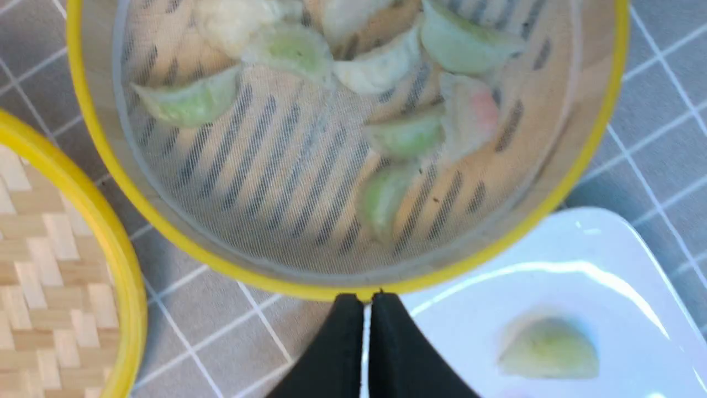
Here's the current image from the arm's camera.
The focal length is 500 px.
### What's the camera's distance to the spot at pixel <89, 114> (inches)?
Looks like 8.8 inches.

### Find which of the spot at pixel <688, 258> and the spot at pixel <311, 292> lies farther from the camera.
It's the spot at pixel <688, 258>.

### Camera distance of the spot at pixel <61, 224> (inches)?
That's 10.3 inches.

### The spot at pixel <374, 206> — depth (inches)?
It's 10.6 inches away.

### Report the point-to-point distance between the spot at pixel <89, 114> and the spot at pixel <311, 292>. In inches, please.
About 5.0 inches.

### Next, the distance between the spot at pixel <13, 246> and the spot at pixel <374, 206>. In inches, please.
Around 7.7 inches.

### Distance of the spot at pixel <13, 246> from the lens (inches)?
It's 10.6 inches away.

